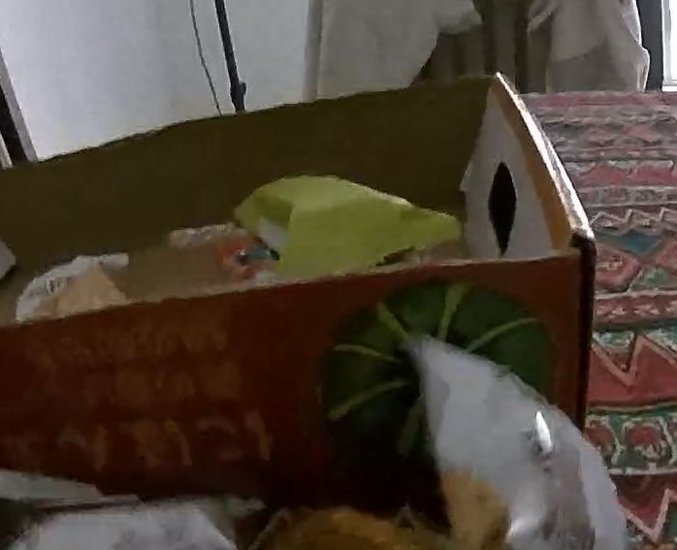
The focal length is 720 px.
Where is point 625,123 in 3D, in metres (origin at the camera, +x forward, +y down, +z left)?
(0.508, -0.121, -0.210)

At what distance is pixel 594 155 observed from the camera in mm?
444

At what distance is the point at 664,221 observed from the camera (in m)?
0.337

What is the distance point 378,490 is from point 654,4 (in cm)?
201.9

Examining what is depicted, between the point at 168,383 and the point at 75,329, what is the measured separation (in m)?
0.029

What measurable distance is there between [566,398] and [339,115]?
238 mm

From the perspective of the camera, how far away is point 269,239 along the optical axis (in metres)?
0.287

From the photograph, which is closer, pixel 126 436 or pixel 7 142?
pixel 126 436

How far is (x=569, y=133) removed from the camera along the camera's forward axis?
1.622 ft

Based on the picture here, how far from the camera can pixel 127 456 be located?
0.198 meters

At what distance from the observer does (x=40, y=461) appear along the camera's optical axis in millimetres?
202

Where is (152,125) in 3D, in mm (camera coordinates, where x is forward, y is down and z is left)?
(1892, -416, 502)

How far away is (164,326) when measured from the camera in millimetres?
175

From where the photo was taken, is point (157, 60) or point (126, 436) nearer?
point (126, 436)

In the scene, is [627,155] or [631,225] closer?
[631,225]

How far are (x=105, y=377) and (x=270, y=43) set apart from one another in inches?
71.26

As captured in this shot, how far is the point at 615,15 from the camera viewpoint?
1007mm

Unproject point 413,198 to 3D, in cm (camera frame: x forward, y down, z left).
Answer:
(39.1, -4.2, -4.0)

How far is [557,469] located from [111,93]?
172.7 centimetres

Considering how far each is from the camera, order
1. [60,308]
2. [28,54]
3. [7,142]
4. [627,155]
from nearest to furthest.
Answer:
[60,308], [627,155], [7,142], [28,54]

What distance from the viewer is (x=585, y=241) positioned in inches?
6.31

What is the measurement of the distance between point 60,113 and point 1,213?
3.704 feet

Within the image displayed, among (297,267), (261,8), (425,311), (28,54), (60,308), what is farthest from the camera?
(261,8)
